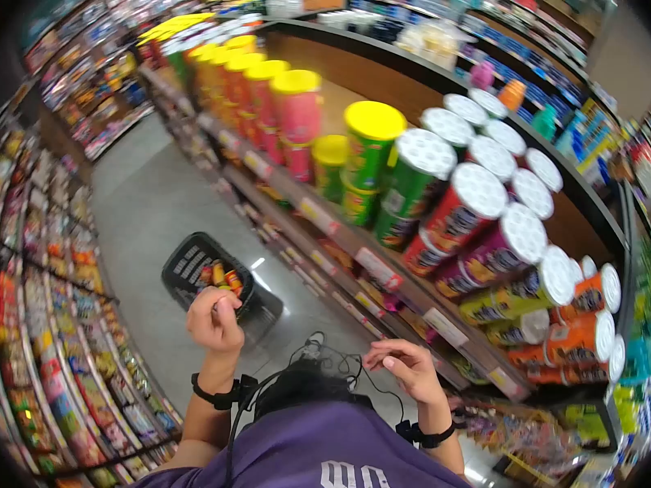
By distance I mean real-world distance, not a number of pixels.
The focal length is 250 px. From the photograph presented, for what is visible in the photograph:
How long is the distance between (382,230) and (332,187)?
11.6cm

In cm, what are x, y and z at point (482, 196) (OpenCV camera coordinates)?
(16.9, -5.2, 22.9)

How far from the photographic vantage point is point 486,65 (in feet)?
1.698

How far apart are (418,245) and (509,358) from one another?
303mm

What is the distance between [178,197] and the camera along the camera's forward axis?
219.7cm

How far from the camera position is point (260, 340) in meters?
1.463

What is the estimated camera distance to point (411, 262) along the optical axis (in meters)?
0.402

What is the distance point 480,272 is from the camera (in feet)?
0.919

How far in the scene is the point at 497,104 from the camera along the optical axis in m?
0.316

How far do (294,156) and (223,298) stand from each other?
293 millimetres

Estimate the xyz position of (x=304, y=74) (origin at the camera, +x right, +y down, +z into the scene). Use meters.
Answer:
(-0.033, -0.261, 0.320)

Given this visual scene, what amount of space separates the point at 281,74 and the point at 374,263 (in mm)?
365

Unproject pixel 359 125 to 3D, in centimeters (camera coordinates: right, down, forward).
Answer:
(3.9, -13.8, 26.6)

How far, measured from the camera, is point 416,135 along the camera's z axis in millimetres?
267

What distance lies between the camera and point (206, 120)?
640 millimetres

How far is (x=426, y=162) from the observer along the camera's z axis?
249mm
